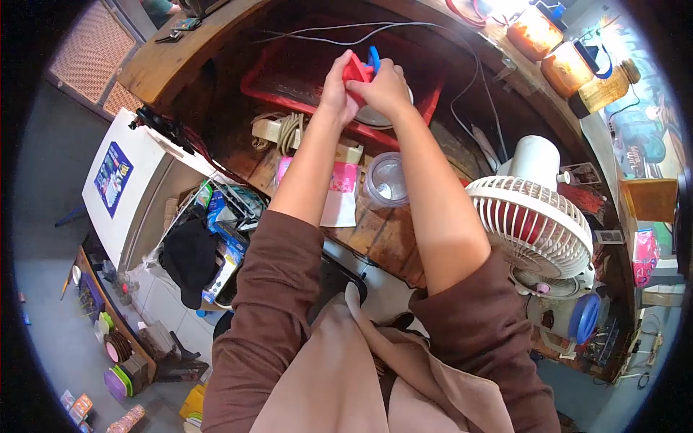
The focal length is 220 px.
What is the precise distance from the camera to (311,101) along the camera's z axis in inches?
14.17

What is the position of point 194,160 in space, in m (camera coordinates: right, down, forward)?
(-0.605, -0.241, 0.665)

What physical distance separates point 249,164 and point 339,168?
0.676 feet

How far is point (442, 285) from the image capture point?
0.656ft

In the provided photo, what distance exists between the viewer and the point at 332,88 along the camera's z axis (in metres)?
0.27

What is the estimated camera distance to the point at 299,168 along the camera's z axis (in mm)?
281

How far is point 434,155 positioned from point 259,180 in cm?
36.1

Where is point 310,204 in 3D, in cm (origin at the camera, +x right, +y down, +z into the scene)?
(-5.4, -2.4, 28.4)

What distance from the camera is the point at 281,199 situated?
274 mm

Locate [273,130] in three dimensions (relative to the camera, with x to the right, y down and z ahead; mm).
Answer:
(-151, -178, 381)

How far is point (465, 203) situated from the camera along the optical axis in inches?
7.99

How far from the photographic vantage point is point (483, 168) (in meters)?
0.50

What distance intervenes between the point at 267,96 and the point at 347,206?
26.9 centimetres

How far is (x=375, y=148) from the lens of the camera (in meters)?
0.46

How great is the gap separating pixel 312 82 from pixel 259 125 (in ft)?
0.44

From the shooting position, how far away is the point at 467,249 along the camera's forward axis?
0.612 ft

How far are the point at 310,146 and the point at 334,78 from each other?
107 millimetres
